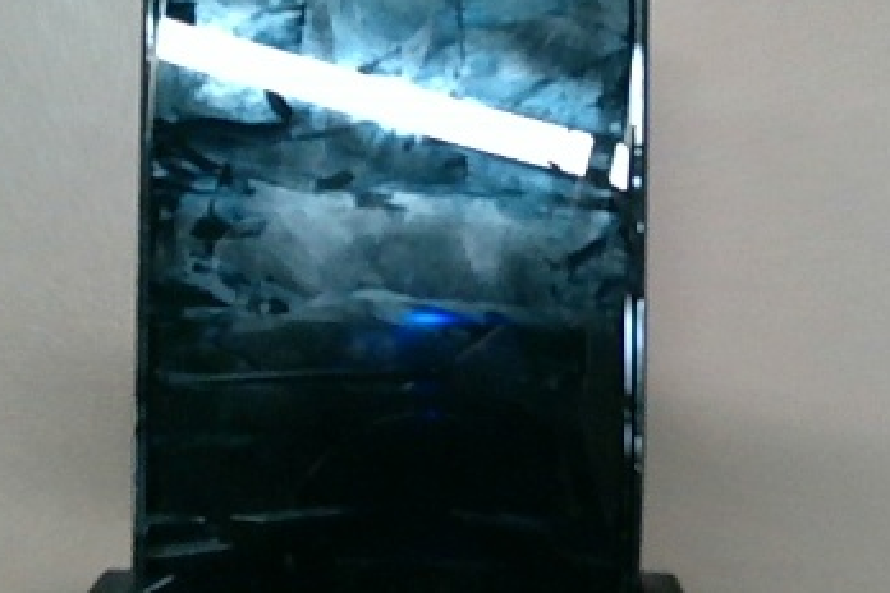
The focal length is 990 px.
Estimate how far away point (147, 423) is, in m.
0.14
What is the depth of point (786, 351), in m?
0.22
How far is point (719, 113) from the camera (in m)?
0.22
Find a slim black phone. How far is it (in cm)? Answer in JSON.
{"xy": [395, 162], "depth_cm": 13.8}
